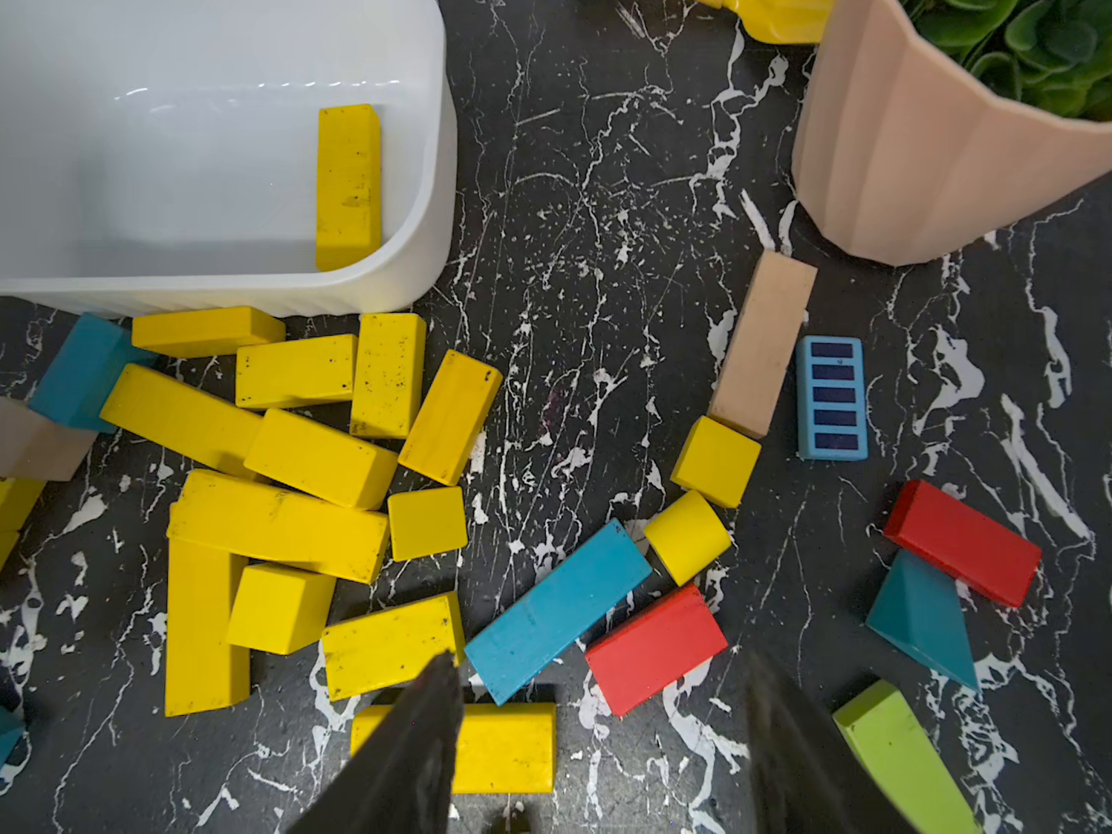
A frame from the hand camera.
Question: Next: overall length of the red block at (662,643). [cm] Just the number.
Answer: 5.8

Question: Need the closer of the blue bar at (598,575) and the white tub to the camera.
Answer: blue bar

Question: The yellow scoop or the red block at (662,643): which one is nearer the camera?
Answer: red block

